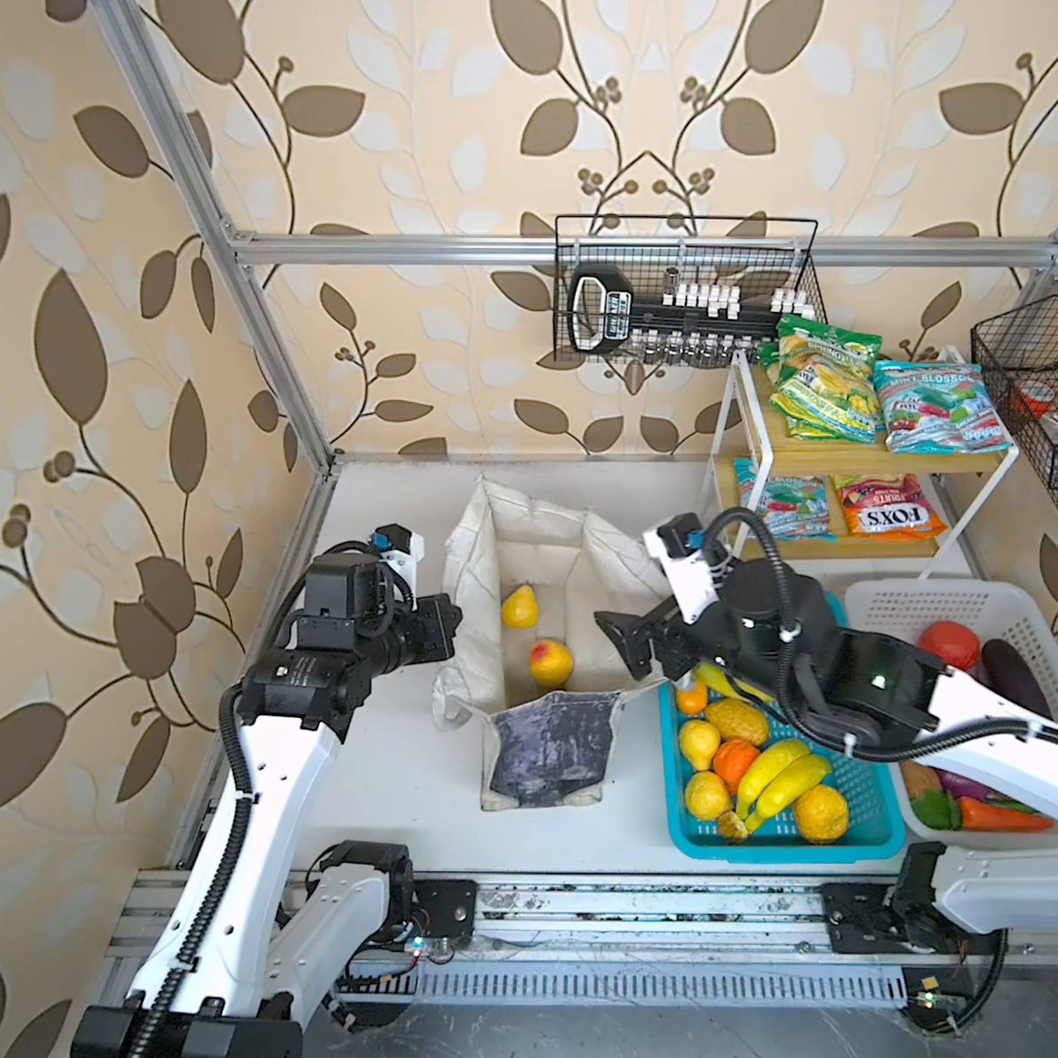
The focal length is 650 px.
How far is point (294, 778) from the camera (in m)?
0.457
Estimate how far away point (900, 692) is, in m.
0.471
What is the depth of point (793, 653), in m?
0.487
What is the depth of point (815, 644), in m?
0.472
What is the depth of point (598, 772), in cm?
76.0
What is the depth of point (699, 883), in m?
0.779
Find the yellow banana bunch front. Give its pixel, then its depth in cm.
(780, 774), 78.8 cm
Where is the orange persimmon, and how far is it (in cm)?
(733, 758), 81.4 cm
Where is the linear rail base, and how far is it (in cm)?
(465, 926), 74.7 cm
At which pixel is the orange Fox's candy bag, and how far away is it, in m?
(882, 509), 0.912 m
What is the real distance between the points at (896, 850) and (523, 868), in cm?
43.1
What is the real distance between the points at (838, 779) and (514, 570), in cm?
53.3
